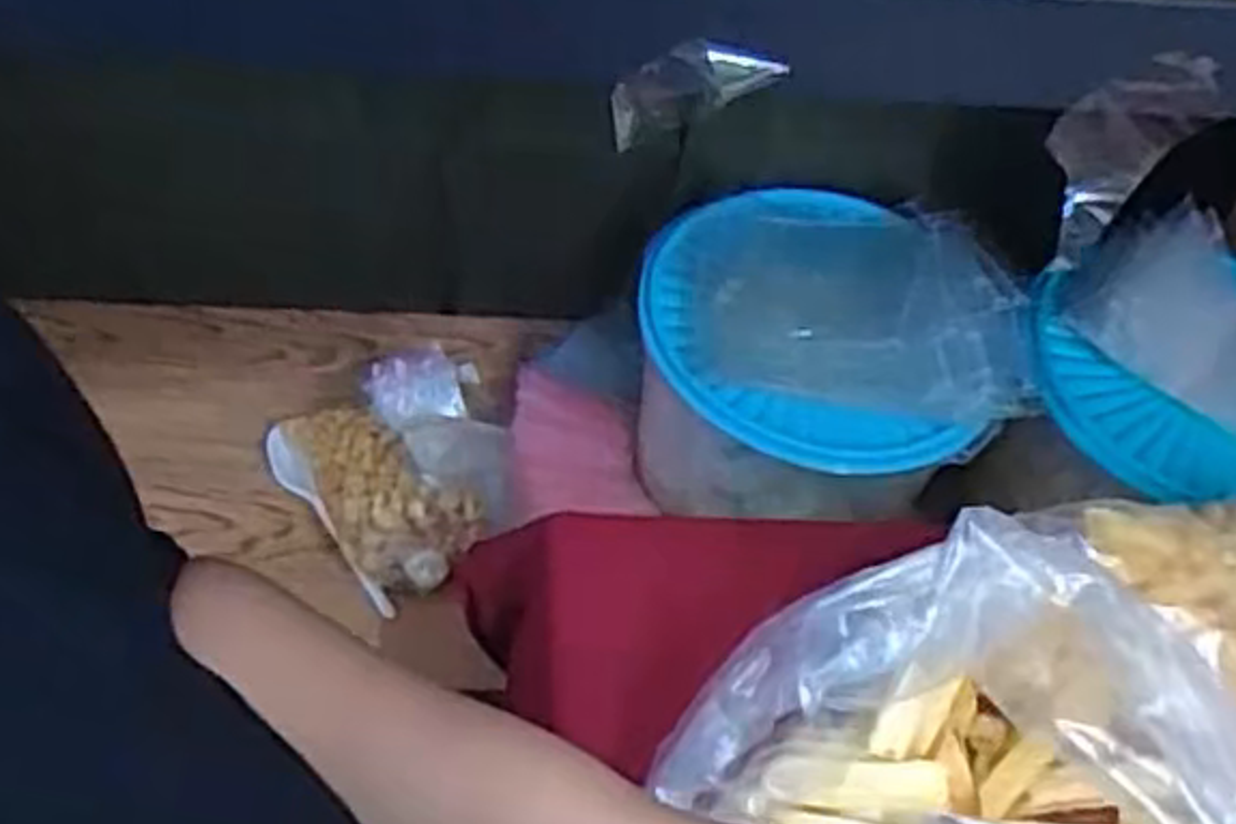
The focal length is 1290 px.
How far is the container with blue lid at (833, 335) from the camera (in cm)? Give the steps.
Edges: (640, 350), (1028, 350)
Physical size ≈ 22.8 cm
Apparent size = 1028 - 640 = 388 px
Depth = focal length × physical size / apparent size = 1290 × 22.8 / 388 = 75.8 cm
